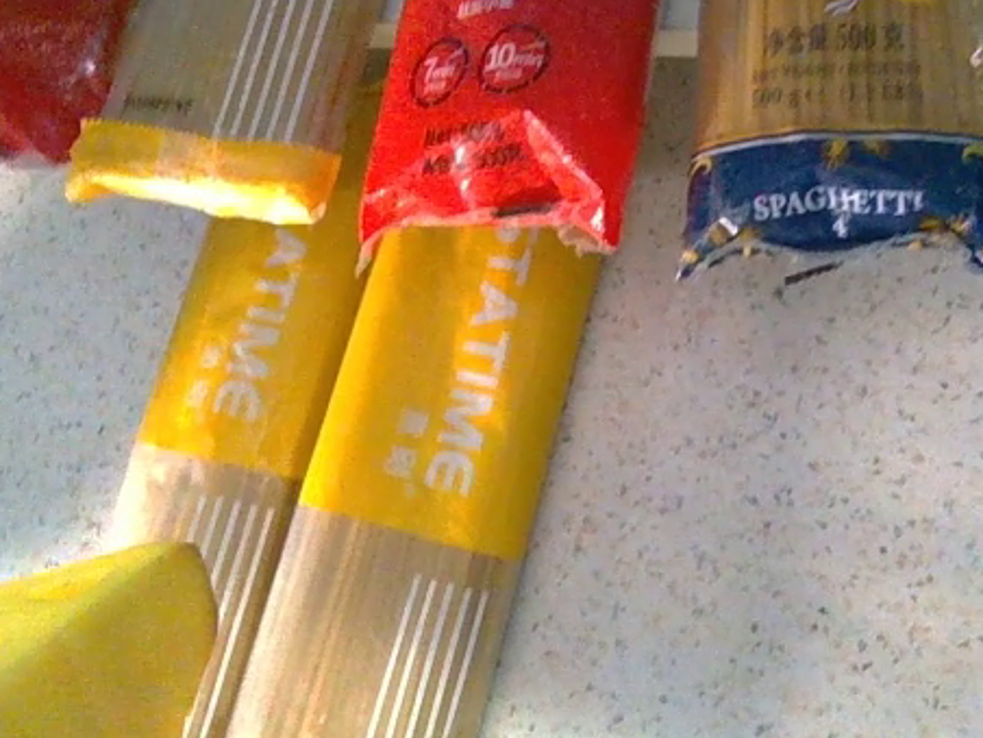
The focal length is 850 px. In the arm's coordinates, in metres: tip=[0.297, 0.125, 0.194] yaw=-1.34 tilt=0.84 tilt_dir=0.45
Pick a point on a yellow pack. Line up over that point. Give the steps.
Yellow pack: pixel (446, 392)
Spot straight below the gripper: (777, 581)
Error right in the image ≈ -0.101 m
Error up in the image ≈ 0.060 m
Image right, in the arm's axes = (cos(yaw), sin(yaw)) = (cos(-1.34), sin(-1.34)) = (0.229, -0.973)
Image up, in the arm's axes = (-sin(yaw), cos(yaw)) = (0.973, 0.229)
Move = error right · image right + error up · image up = -0.101 · (0.229, -0.973) + 0.060 · (0.973, 0.229) = (0.035, 0.112) m
Goal = tip + move = (0.297, 0.125) + (0.035, 0.112) = (0.332, 0.237) m
Distance to move = √(0.035² + 0.112²) = 0.117 m
Lined up before moving (within 0.02 m)? 0.117 ≥ 0.02, so no
